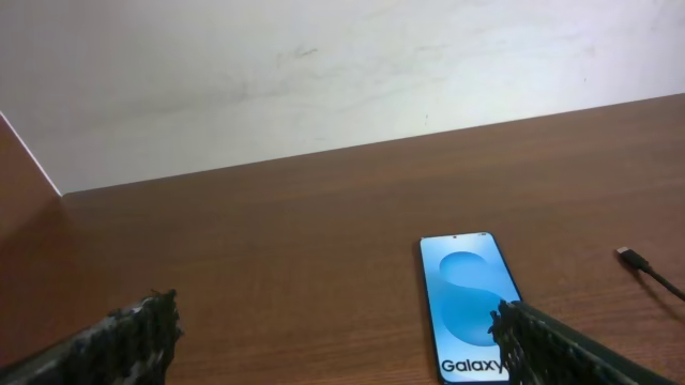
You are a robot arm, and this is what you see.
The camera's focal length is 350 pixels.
Question: On which side, left or right, of the fingers is the phone?
Answer: right

Question: Determine if the end effector, advanced 25 cm along its pointing direction, would still be short of the phone. Return a boolean.
Answer: False

